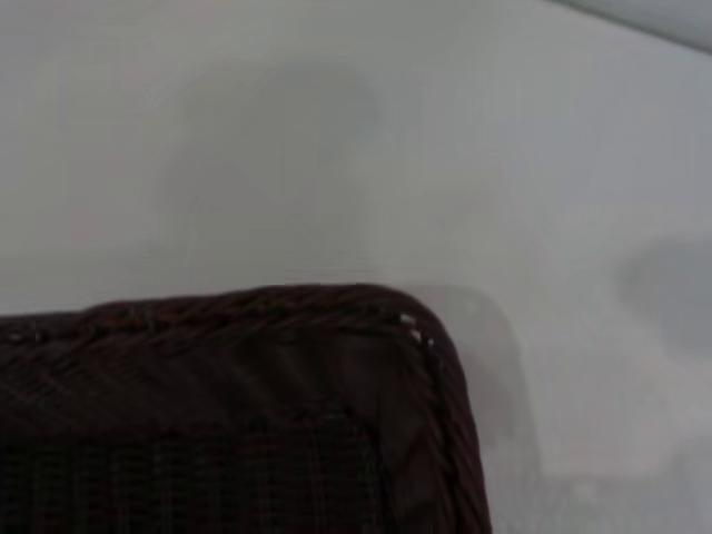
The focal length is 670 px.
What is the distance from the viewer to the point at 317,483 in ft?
1.028

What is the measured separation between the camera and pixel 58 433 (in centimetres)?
32.1

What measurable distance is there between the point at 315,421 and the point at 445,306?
0.289ft

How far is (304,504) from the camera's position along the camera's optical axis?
31.0 centimetres

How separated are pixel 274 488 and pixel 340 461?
3.3cm

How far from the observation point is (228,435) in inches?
12.70

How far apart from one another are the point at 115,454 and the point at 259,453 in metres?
0.069

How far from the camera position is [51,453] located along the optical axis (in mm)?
326

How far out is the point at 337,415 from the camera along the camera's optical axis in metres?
0.322

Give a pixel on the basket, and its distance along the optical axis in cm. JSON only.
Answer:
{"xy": [279, 413], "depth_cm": 32.2}

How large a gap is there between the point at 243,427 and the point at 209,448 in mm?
18

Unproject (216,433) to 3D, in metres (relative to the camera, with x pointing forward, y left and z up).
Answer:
(0.324, 0.070, -0.079)

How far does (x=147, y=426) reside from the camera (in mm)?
323

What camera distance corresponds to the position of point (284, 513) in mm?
309

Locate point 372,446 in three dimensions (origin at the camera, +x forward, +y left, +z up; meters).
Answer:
(0.317, -0.004, -0.084)
